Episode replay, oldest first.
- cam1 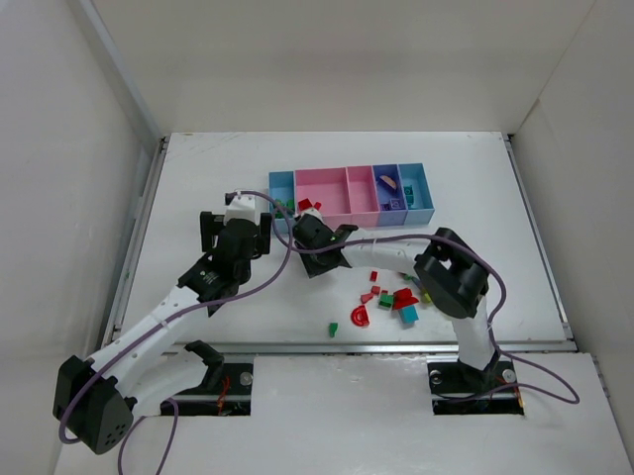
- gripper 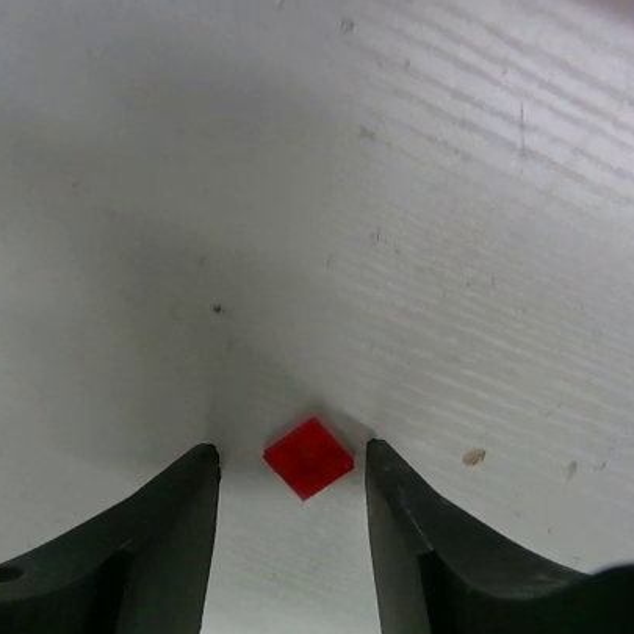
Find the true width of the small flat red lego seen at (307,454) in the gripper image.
17 mm.

